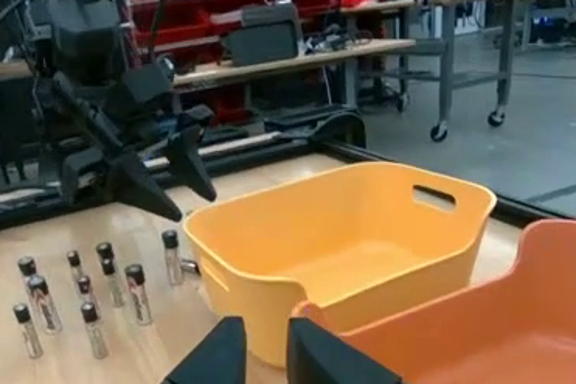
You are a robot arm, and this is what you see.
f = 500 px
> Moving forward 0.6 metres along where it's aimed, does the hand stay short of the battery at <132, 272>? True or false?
False
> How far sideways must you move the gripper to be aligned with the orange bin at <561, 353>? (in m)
right 0.197
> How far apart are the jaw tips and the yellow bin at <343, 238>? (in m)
0.363
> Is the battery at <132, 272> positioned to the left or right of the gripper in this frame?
left
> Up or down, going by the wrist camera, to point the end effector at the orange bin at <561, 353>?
down
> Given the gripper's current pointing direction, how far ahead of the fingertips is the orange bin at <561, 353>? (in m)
0.165
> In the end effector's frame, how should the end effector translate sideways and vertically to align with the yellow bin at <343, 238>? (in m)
right 0.101, down 0.098
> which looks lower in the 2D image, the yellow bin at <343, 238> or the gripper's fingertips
The gripper's fingertips
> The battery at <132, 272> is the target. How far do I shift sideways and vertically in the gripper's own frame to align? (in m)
left 0.078, down 0.100
